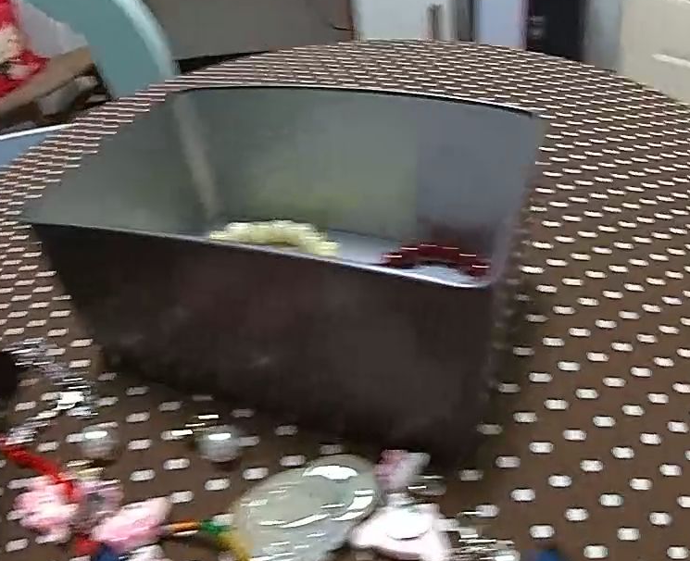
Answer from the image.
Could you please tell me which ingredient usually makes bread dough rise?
Yeast
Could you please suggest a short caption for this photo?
Open container and trinkets on a table
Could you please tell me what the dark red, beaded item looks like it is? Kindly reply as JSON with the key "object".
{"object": "beaded bracelet"}
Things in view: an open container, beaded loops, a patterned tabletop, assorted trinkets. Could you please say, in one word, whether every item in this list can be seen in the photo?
Yes
How far away does the square grey metal box seen at (292, 341) sit from the point where this was shot (centimeters)?
14.2
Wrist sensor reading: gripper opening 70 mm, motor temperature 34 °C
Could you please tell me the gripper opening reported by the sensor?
70 mm
When you look at this picture and think about how far things are from the camera, which would you say is nearer, the spot at pixel (578, 174) or the spot at pixel (354, 149)?
spot at pixel (354, 149)
I'd like to know the distance between the spot at pixel (95, 465) and the square grey metal box seen at (292, 341). (Unit: centimeters)
8.1
